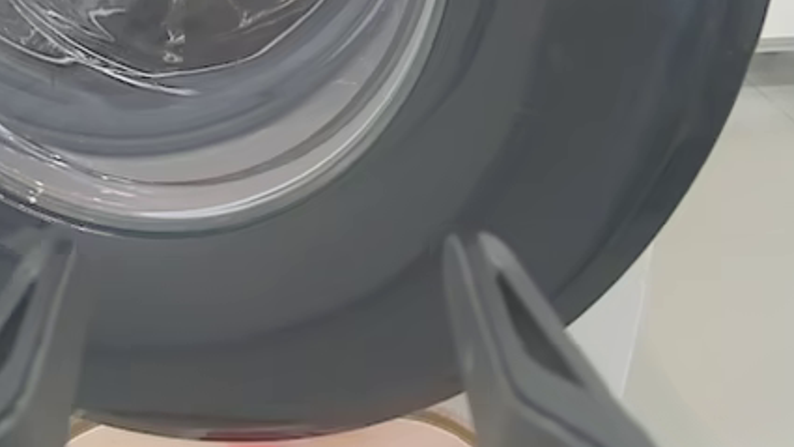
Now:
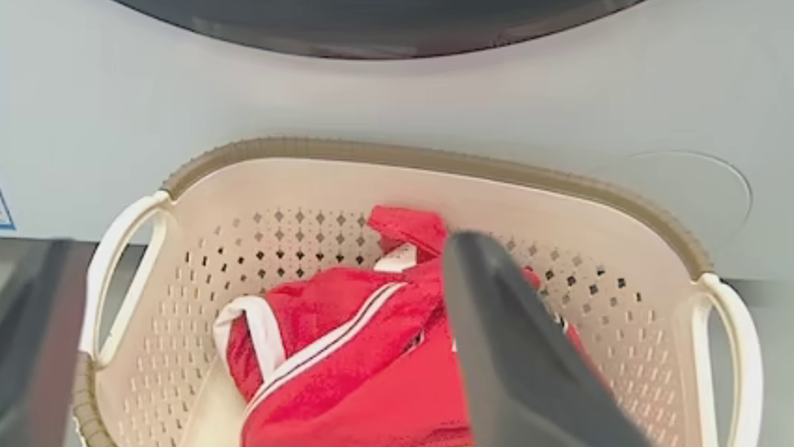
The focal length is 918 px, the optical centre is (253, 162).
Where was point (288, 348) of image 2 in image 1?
out of view
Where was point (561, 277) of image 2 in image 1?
out of view
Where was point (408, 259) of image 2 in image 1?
out of view
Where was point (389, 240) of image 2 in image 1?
out of view
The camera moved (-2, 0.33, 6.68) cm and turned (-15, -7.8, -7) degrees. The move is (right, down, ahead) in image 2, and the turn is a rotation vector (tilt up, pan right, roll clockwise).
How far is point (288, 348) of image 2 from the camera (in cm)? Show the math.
Match in image 1: out of view, so can't triangulate
Depth by eye ≈ 46.9 cm
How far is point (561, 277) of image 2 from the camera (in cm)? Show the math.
Match in image 1: out of view, so can't triangulate
Depth by eye ≈ 47.1 cm
